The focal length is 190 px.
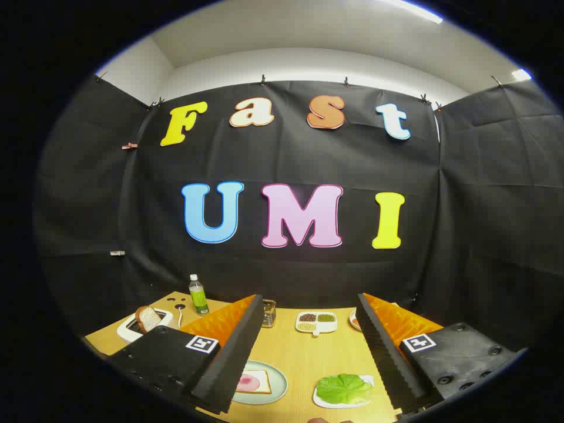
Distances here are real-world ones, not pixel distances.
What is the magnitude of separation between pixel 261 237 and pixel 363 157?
0.662 m

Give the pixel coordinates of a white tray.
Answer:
(319, 401)

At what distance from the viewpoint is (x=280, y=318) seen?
2.239 ft

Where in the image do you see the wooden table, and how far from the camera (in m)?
(315,353), 0.434 m

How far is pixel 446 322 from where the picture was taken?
53.9cm

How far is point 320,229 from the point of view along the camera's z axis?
83.9cm

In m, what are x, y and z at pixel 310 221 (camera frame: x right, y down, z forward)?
(0.125, 0.052, 0.846)

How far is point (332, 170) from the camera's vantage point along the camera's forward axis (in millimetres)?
865

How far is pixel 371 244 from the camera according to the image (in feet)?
2.670

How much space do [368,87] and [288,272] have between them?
4.419 feet

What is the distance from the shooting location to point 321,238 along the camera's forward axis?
83.6 cm

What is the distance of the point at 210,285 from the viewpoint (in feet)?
2.900

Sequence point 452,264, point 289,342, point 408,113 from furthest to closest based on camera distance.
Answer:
point 408,113 → point 452,264 → point 289,342

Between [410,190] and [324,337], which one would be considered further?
[410,190]

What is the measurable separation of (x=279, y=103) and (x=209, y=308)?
125.2 centimetres

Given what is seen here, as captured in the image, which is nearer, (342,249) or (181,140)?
(342,249)

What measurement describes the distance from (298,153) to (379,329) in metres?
0.903

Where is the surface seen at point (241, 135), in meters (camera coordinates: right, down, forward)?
(-0.225, -0.456, 0.931)

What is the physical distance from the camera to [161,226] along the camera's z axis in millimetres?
945
